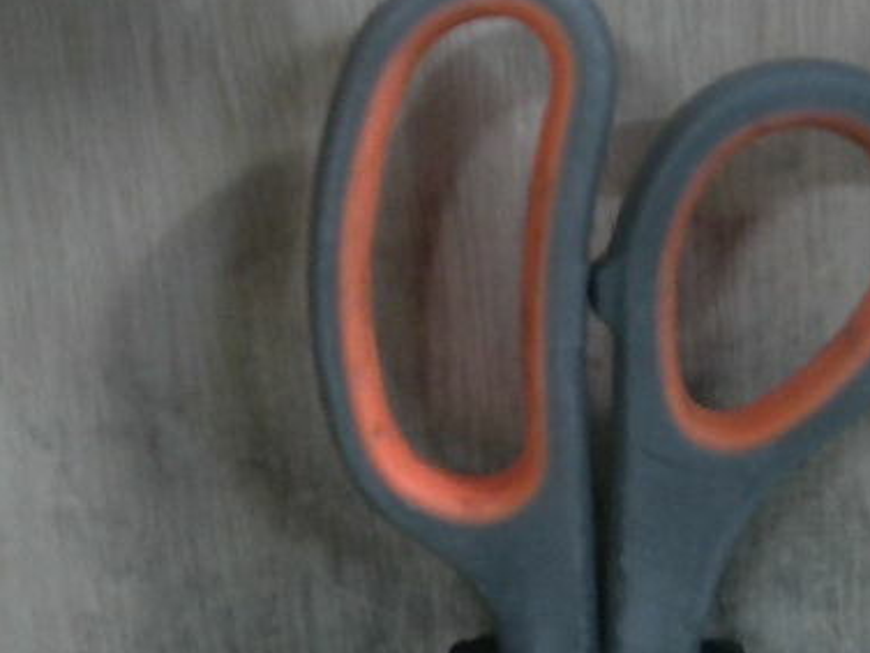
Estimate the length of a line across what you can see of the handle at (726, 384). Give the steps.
Real span ≈ 3.5 cm
Endpoints: (595, 304), (821, 443)
Span in pixels = √((821 - 595)² + (443 - 304)²) = 265 px
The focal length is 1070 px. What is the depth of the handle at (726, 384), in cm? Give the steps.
Depth = focal length · real span / span in pixels = 1070 · 3.5 / 265 = 14.1 cm
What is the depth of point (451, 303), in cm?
14.8
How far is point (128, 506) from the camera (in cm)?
15.3
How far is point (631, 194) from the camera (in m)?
0.131
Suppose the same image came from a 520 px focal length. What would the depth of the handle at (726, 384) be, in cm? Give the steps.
Depth = focal length · real span / span in pixels = 520 · 3.5 / 265 = 6.9 cm
